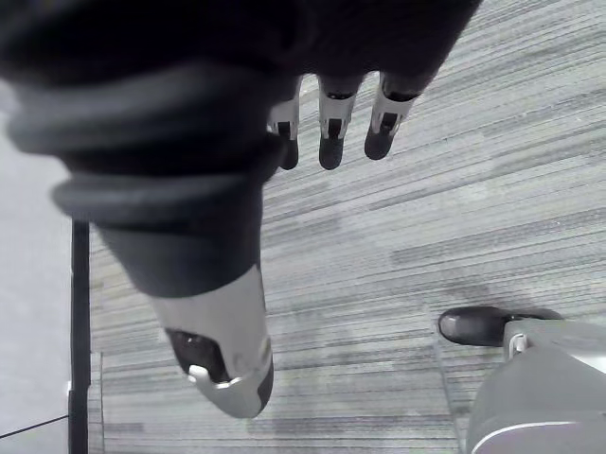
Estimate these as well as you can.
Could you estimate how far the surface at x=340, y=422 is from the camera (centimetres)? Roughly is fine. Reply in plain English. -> 57 cm.
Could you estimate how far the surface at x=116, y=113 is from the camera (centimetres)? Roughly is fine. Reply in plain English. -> 4 cm.
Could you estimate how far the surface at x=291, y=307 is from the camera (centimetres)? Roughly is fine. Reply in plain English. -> 65 cm.
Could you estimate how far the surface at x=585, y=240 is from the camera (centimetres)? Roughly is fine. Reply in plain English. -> 49 cm.
